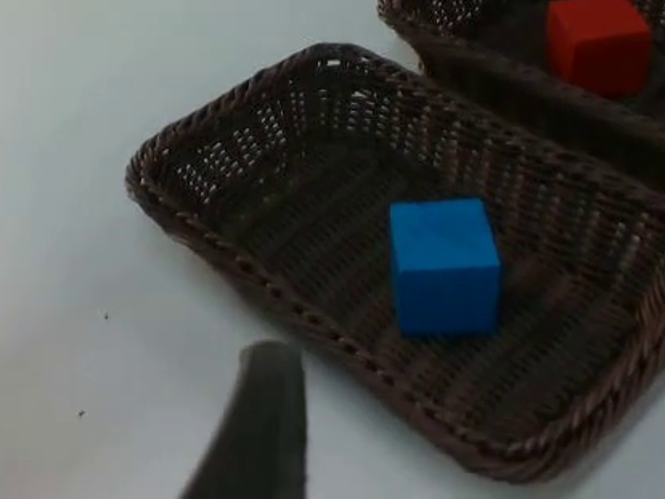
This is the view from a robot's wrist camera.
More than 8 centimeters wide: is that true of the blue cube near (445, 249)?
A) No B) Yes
A)
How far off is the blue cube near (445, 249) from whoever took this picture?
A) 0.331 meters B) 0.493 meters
B)
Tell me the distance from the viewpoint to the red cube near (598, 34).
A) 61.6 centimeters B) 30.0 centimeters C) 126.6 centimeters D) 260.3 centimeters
A)
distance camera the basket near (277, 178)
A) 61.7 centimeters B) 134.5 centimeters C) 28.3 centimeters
A)
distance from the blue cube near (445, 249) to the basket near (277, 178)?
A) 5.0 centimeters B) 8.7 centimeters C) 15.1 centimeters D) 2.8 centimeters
C)
